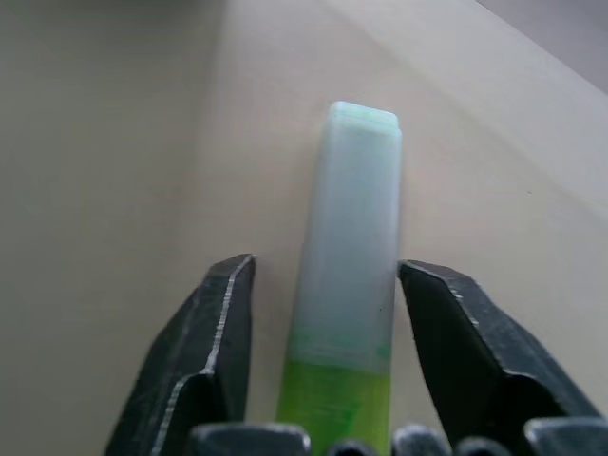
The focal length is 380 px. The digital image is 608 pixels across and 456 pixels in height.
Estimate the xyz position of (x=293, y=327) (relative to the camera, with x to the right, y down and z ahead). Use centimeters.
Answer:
(-0.1, 2.5, 9.2)

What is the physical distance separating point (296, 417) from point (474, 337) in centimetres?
4.3

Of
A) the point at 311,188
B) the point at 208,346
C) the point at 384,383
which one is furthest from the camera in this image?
the point at 311,188

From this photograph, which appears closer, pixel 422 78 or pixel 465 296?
pixel 465 296

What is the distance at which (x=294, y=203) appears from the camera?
0.391 ft

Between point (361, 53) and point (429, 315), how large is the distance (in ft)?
0.376

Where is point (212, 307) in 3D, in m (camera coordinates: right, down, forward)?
(-0.016, 0.015, 0.070)

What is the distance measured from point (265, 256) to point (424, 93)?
0.314 feet

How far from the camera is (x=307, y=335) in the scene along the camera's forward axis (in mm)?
90

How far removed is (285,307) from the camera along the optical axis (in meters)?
0.108

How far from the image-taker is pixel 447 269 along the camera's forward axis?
0.085m

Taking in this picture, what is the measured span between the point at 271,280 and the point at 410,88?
9.8cm

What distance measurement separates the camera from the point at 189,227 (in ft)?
0.350

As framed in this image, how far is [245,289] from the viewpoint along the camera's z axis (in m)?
0.084

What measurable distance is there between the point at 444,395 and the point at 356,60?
126mm

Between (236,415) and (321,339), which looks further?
(321,339)

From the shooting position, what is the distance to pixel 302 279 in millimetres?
96

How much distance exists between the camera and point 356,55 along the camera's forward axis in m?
0.150

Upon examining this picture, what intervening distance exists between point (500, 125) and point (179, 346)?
0.149m

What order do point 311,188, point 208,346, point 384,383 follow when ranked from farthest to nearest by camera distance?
1. point 311,188
2. point 384,383
3. point 208,346

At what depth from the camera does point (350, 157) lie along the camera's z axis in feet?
0.358

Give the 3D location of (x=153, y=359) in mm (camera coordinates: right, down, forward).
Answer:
(-24, 22, 62)

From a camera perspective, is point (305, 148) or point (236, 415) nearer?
point (236, 415)
